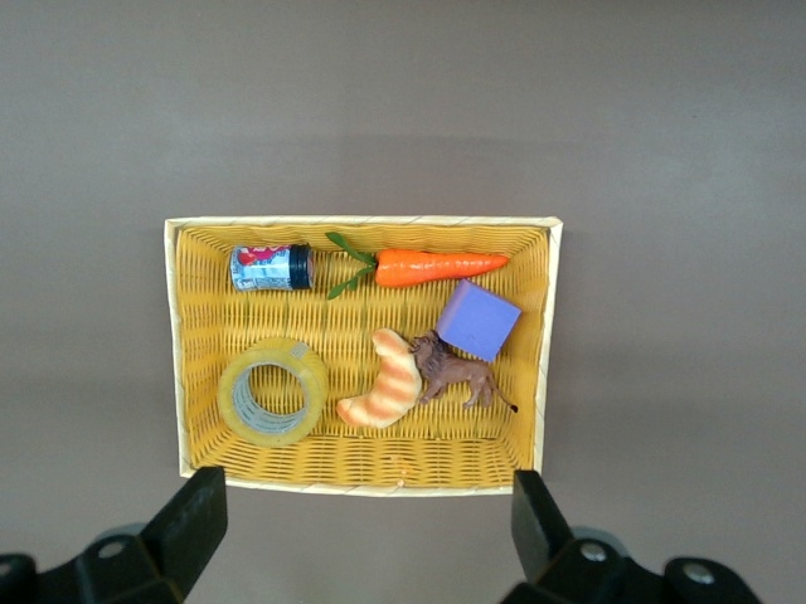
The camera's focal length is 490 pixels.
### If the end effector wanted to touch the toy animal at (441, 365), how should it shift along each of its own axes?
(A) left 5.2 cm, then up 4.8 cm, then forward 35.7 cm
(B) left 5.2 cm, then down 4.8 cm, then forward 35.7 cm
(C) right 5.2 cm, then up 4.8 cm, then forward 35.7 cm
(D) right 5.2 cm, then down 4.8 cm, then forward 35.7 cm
D

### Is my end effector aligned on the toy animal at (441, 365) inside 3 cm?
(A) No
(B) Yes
A

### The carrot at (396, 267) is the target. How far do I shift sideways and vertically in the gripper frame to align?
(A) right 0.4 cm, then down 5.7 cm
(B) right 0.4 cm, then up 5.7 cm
B

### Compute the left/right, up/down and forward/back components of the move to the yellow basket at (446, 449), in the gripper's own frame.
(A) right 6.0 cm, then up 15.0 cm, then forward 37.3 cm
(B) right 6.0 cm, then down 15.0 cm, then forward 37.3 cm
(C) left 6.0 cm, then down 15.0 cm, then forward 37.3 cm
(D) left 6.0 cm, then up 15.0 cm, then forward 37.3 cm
B

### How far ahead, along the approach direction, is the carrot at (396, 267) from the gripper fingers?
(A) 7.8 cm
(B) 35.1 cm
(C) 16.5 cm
B

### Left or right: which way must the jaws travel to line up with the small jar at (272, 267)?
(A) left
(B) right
A

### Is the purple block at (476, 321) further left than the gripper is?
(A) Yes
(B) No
B

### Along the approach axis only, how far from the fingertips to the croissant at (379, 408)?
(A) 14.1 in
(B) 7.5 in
A

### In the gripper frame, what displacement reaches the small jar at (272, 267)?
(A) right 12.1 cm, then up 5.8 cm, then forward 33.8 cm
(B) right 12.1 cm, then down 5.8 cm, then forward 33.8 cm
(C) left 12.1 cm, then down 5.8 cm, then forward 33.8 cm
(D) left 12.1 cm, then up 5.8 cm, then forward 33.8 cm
D

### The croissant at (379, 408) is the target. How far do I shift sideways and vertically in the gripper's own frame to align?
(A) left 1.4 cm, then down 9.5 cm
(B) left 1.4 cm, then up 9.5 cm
A

